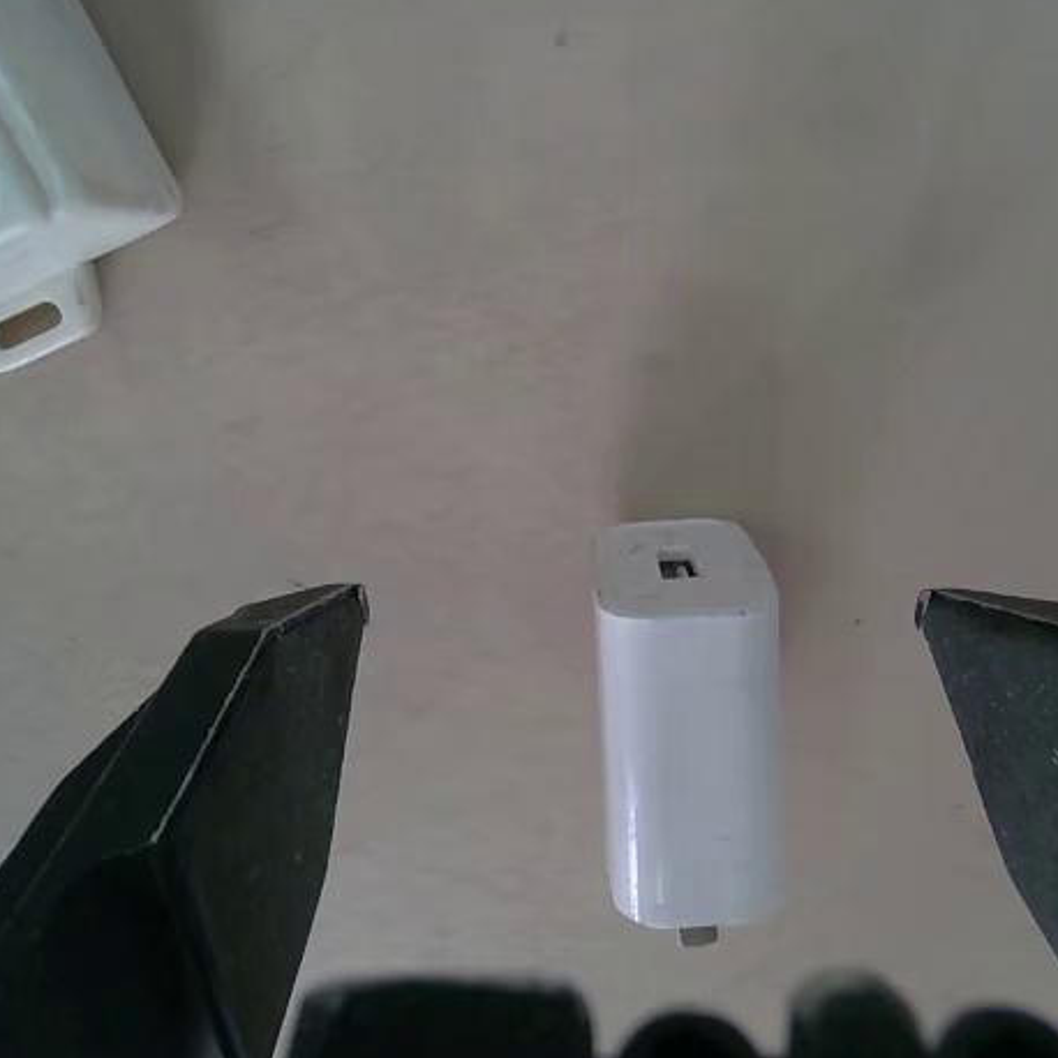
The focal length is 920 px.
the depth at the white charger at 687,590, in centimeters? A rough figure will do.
Looks like 12 cm.
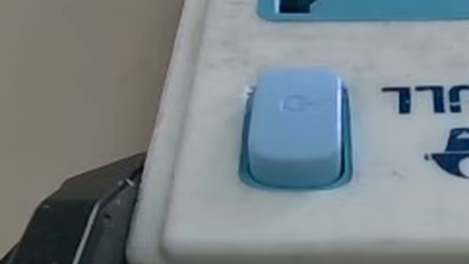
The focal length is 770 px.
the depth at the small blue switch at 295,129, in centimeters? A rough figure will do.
Looks like 9 cm.
